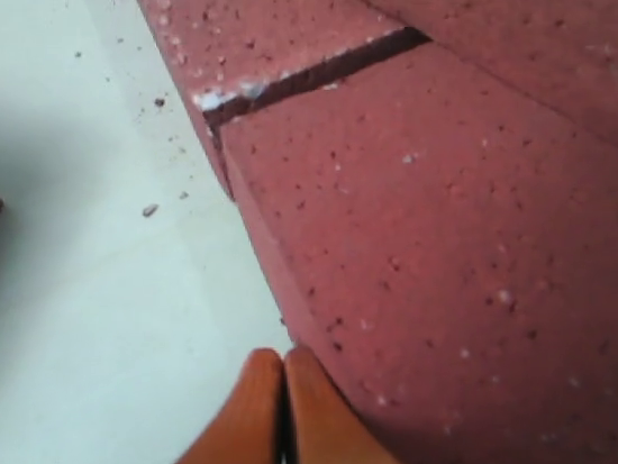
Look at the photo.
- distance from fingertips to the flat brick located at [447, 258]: 4.5 centimeters
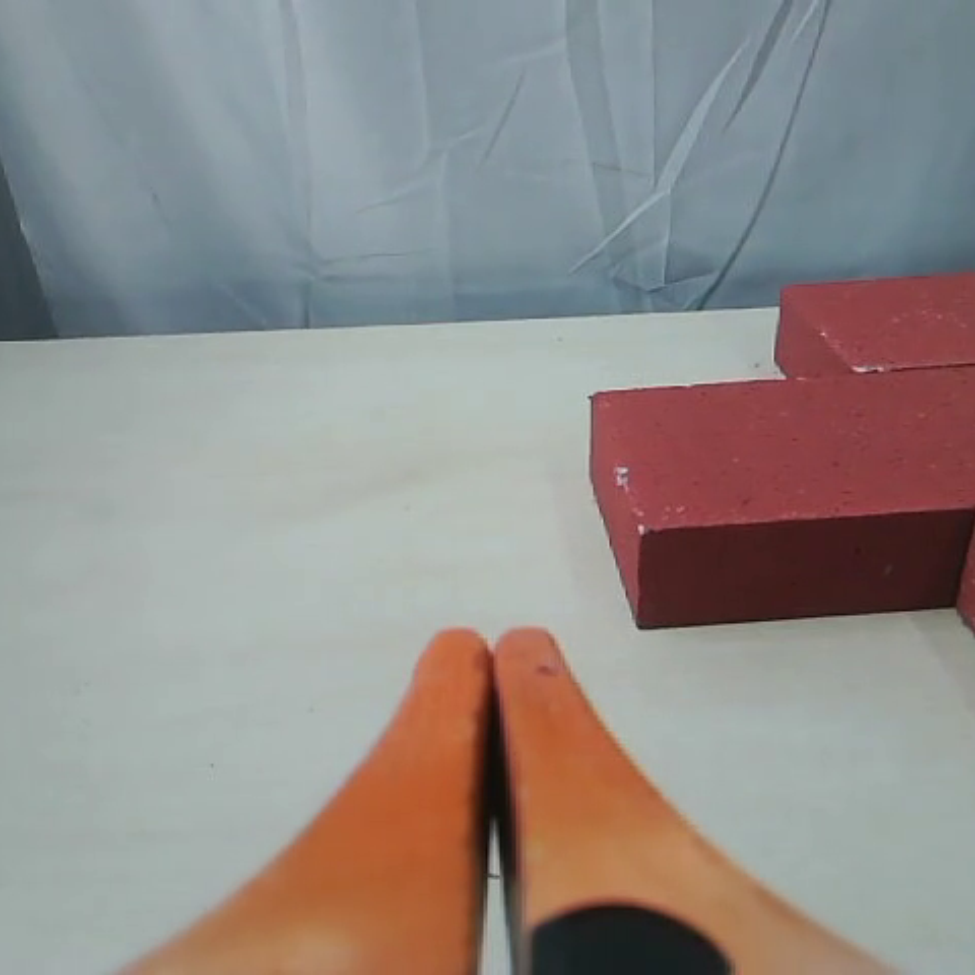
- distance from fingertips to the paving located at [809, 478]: 32.0 centimeters
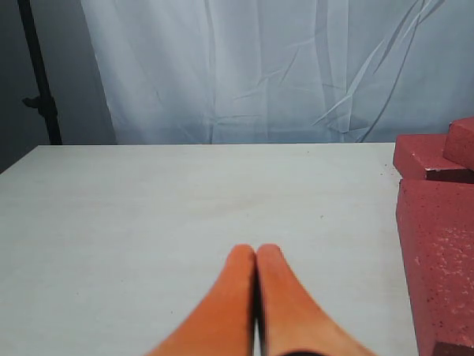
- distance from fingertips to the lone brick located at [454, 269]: 27.1 centimeters
